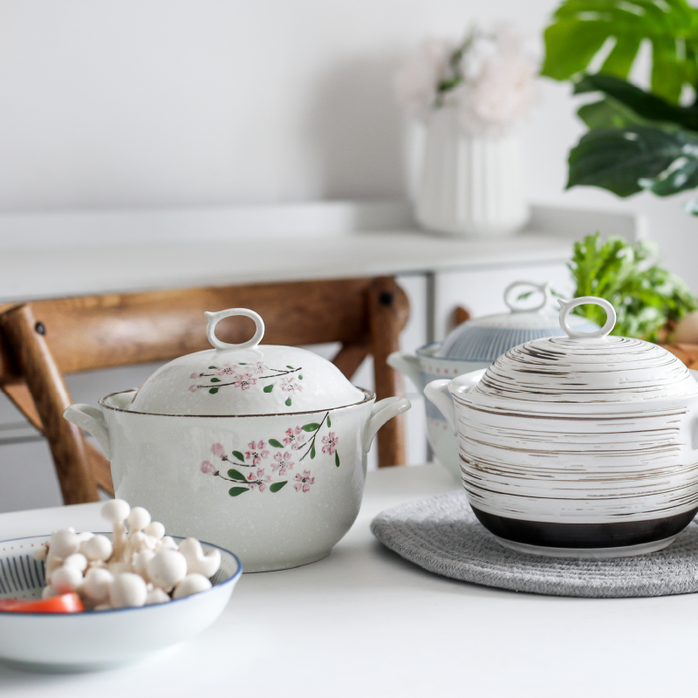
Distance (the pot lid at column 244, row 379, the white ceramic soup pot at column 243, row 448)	5.3 cm.
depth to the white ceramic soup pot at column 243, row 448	102.9 cm.
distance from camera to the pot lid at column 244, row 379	104.9 cm.
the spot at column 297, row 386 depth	105.5 cm.
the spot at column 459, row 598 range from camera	101.3 cm.
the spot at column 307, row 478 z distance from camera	104.9 cm.
